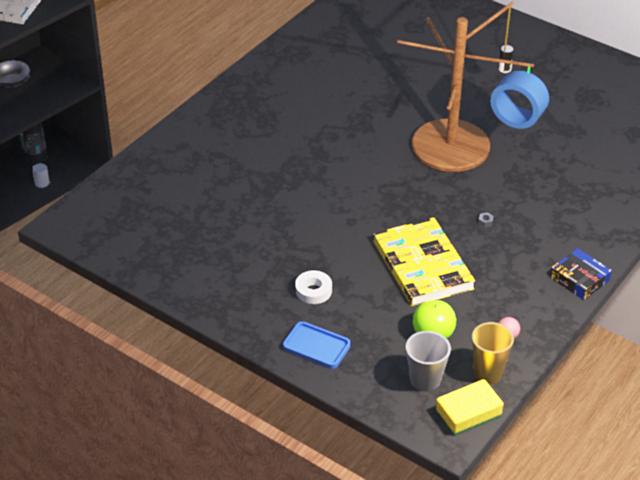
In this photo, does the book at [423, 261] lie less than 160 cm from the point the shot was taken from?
no
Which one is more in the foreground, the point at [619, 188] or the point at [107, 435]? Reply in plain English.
Of the point at [619, 188] and the point at [107, 435], the lower depth value goes to the point at [107, 435].
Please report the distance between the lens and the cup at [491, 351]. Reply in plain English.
The depth of the cup at [491, 351] is 237 cm.
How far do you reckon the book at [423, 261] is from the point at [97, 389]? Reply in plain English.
The Euclidean distance from the book at [423, 261] to the point at [97, 389] measures 66 cm.
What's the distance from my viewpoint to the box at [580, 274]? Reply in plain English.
Relative to the camera, the box at [580, 274] sits at a depth of 260 cm.
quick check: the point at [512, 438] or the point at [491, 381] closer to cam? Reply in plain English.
The nearer to the camera, of the point at [512, 438] and the point at [491, 381], is the point at [491, 381].
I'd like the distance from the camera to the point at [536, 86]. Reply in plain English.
In camera coordinates, the point at [536, 86] has a depth of 267 cm.
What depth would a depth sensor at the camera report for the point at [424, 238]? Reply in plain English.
From the viewpoint of this photo, the point at [424, 238] is 268 cm away.
